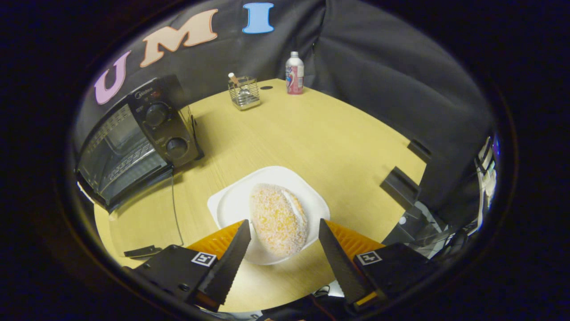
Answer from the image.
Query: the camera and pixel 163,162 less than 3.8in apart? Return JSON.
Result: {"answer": false}
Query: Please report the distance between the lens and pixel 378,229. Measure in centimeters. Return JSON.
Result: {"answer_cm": 15.1}
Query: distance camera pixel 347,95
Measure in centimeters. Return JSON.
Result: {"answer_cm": 70.4}
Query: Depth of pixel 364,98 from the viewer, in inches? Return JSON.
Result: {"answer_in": 24.7}
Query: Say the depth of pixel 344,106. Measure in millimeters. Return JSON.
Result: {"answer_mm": 419}
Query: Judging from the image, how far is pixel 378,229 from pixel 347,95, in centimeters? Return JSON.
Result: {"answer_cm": 82.3}
